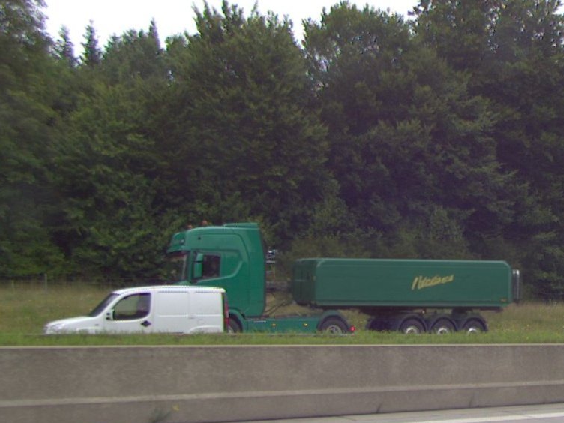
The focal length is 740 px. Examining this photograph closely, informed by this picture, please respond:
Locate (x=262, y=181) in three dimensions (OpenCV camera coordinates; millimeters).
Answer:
(-1204, -2047, 55424)

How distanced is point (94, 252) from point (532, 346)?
3605 cm

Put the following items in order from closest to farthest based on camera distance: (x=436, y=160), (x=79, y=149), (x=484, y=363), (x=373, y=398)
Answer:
1. (x=373, y=398)
2. (x=484, y=363)
3. (x=79, y=149)
4. (x=436, y=160)

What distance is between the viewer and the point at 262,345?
34.0 ft

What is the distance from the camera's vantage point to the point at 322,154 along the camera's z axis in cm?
4786

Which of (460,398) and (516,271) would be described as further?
(516,271)

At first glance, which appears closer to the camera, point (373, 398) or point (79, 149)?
point (373, 398)

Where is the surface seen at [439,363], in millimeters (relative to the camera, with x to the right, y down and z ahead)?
(2443, 2266, 11241)

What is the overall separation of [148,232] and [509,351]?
35.9 metres

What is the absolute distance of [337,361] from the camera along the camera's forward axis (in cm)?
1068

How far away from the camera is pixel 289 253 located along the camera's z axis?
23936mm

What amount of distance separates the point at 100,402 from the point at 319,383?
2919 millimetres

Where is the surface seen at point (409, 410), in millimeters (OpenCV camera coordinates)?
(1750, 2651, 9966)

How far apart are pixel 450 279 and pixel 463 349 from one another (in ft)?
48.0

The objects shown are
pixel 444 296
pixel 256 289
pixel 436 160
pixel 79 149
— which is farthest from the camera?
pixel 436 160

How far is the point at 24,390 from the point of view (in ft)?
30.6

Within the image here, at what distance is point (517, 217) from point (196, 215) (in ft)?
78.0

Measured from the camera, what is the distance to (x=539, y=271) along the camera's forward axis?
5201 cm

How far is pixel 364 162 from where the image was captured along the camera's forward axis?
49056mm

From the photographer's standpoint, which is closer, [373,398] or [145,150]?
[373,398]

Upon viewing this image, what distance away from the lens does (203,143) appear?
47.6 metres

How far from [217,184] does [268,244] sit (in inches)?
948

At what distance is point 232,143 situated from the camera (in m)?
45.9
